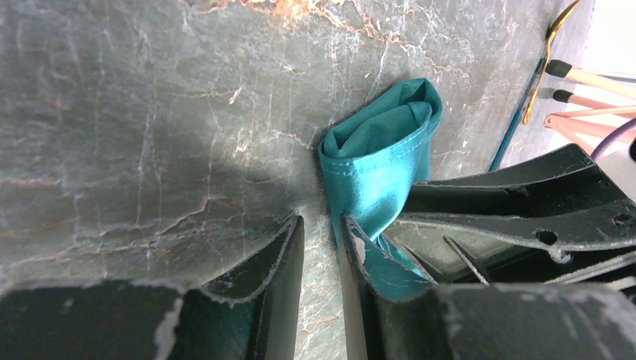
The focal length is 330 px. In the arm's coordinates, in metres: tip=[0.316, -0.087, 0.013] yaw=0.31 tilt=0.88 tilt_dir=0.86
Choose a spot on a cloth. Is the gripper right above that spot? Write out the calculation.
Cloth: pixel (374, 149)
Where the gripper would land: (306, 214)
Error right in the image ≈ 0.027 m
Error up in the image ≈ 0.030 m
Image right, in the arm's axes = (cos(yaw), sin(yaw)) = (cos(0.31), sin(0.31)) = (0.952, 0.305)
Image up, in the arm's axes = (-sin(yaw), cos(yaw)) = (-0.305, 0.952)
Move = error right * image right + error up * image up = 0.027 * (0.952, 0.305) + 0.030 * (-0.305, 0.952) = (0.017, 0.037) m
New position = tip + move = (0.316, -0.087) + (0.017, 0.037) = (0.333, -0.050) m
Length of the move = sqrt(0.017^2 + 0.037^2) = 0.041 m
Lined up (within 0.02 m)? 0.041 >= 0.02, so no
